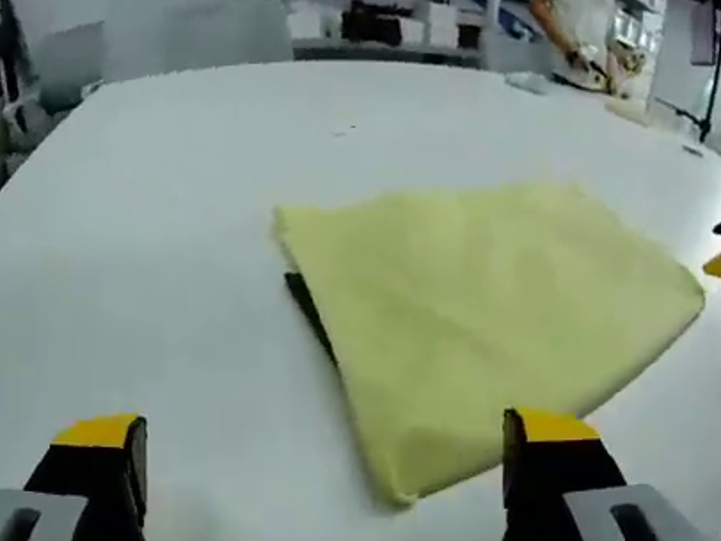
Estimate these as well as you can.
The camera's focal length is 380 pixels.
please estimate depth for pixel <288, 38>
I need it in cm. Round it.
approximately 114 cm
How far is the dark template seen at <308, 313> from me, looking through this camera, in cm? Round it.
approximately 22 cm
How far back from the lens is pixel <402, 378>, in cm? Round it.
approximately 19 cm
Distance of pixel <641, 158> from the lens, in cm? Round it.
approximately 61 cm
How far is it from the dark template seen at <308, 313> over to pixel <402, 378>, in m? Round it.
approximately 0.07 m
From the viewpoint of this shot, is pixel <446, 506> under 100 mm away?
no
